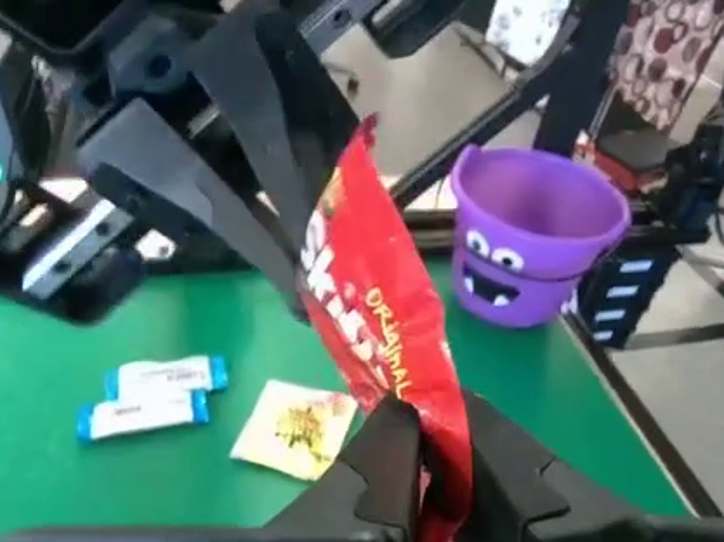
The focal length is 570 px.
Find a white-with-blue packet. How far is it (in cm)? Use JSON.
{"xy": [117, 417], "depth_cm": 43.5}
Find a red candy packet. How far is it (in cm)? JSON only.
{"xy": [370, 297], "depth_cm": 10.0}
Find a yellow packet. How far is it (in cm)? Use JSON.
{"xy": [297, 426], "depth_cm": 44.9}
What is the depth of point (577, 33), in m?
0.512
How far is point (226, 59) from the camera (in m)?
0.150
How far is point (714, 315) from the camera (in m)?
2.027
